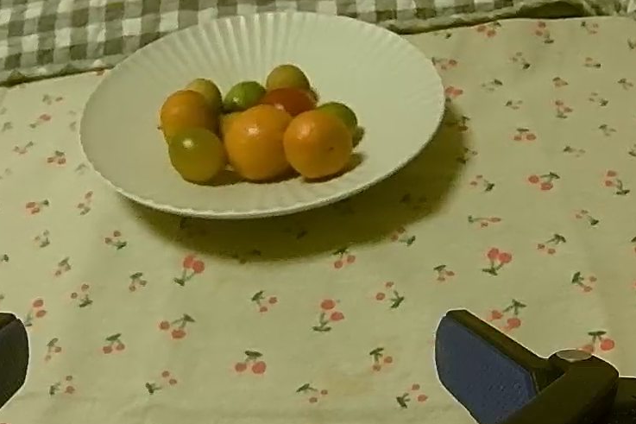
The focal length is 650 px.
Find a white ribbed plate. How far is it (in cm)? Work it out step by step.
Position in the image: (363, 67)
Edge pixels: (81, 134), (443, 95)
Span in pixels = sqrt((443 - 81)^2 + (134 - 95)^2) = 364 px
Actual span: about 20.9 cm
Distance = focal length * actual span / span in pixels = 650 * 20.9 / 364 = 37.3 cm
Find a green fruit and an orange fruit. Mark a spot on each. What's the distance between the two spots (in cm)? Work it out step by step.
Green fruit: at (196, 153), depth: about 34.3 cm
Orange fruit: at (254, 141), depth: about 33.9 cm
Difference across the image: about 3.1 cm
Depth difference = 34.3 - 33.9 = 0.4 cm
Straight-line distance = sqrt(difference across the image^2 + depth difference^2) = sqrt(3.1^2 + 0.4^2) = 3.1 cm
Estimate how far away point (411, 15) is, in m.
0.46
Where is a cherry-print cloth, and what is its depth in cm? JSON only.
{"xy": [622, 192], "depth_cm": 30.6}
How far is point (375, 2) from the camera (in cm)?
47.4
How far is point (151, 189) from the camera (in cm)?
32.9
